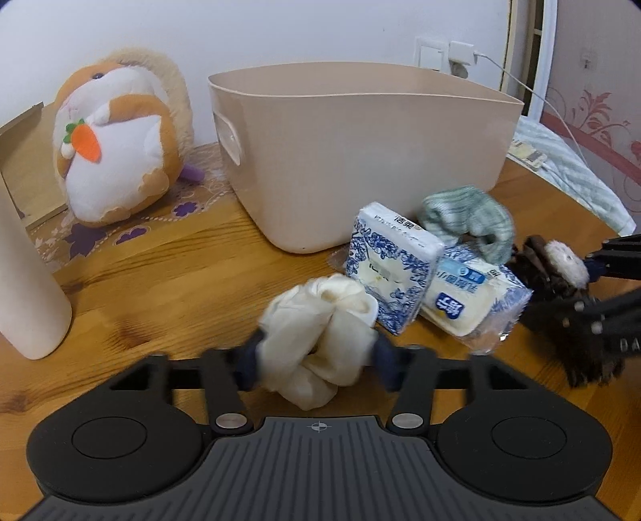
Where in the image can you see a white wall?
(280, 31)

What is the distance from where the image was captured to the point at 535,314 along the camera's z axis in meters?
0.16

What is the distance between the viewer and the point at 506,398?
2.39 inches

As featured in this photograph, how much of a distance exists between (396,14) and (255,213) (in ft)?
1.65

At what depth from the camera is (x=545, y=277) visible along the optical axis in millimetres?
162

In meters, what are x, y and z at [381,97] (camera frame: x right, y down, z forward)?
(0.033, -0.089, 0.142)

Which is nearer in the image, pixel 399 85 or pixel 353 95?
pixel 353 95

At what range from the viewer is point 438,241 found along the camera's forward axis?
13.8cm

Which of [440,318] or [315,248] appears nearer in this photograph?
[440,318]

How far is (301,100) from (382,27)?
46.7 centimetres

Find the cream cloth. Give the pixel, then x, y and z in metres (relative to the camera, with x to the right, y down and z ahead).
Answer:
(320,320), at (0.000, 0.023, 0.117)

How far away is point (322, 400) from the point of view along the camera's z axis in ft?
0.41

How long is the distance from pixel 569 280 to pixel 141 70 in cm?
40.2

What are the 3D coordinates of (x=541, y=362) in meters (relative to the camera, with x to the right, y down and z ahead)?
(0.148, 0.067, 0.151)

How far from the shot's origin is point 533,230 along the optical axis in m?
0.26

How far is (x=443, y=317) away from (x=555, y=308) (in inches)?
3.19

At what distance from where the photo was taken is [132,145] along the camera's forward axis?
0.671 feet

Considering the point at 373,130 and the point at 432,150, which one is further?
the point at 432,150

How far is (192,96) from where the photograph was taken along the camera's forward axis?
0.35 meters
